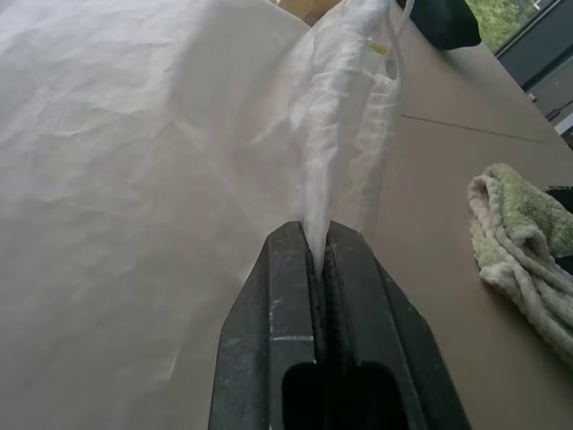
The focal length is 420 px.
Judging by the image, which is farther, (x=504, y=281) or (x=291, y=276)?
(x=504, y=281)

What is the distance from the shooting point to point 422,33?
55.5cm

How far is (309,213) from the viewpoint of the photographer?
3.28 inches

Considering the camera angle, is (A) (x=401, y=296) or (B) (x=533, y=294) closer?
(A) (x=401, y=296)

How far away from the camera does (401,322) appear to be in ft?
0.213

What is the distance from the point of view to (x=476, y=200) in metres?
0.332

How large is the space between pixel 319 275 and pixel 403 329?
18mm

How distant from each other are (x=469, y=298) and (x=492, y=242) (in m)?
0.051

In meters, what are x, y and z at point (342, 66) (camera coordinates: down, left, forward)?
(-0.041, -0.015, 0.115)

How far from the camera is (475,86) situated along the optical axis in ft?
1.826

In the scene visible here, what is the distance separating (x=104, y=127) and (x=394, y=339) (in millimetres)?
105

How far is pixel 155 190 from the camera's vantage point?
4.74 inches

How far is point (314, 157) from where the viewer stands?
91mm

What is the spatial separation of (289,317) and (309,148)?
4.5cm

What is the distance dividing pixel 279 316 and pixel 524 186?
307 mm

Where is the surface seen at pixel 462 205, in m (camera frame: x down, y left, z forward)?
(-0.008, -0.139, 0.331)

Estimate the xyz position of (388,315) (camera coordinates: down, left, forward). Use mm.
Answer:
(15, -16, 64)

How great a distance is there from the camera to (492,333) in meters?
0.252

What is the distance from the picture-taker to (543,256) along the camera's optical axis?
0.927 feet
